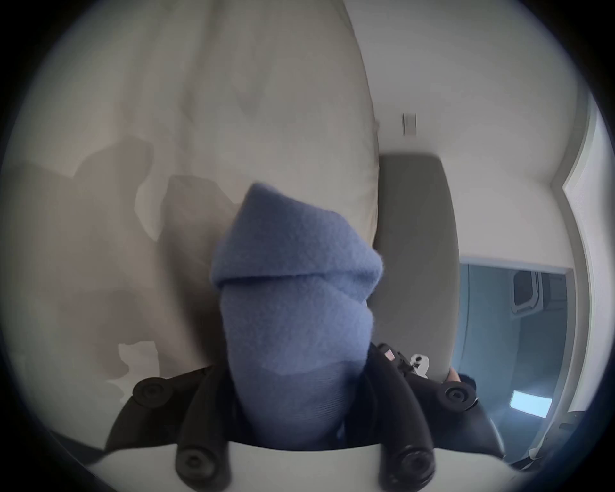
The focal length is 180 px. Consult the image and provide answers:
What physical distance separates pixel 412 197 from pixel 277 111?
1082mm

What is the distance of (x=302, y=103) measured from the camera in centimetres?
23.0

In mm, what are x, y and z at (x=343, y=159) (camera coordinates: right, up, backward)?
(95, 232, -439)

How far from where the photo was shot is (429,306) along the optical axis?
0.700 metres

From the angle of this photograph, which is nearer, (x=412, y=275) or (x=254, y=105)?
(x=254, y=105)

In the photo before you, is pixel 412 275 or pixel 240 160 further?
pixel 412 275

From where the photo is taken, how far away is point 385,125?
3.500 feet

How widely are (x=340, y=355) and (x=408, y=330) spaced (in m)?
0.848

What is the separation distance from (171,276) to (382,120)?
4.819ft

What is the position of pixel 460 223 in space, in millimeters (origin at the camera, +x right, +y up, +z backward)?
(953, 144, -873)

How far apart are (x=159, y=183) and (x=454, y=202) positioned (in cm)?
141.1

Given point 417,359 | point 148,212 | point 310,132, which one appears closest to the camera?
point 148,212

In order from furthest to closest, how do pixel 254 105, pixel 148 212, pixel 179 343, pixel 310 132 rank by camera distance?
pixel 310 132, pixel 254 105, pixel 179 343, pixel 148 212

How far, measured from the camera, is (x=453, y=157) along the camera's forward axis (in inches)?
40.47

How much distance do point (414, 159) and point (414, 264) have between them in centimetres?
86.6

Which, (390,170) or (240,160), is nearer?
(240,160)

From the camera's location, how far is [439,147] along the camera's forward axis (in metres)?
1.027

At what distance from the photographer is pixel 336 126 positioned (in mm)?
375

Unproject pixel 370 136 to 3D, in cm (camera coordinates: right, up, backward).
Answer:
(36.1, 62.9, -88.1)

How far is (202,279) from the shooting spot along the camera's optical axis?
13.3cm

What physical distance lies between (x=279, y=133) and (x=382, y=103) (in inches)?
48.48

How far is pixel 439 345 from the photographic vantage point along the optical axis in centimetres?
60.2

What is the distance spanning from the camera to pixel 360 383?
0.203 ft
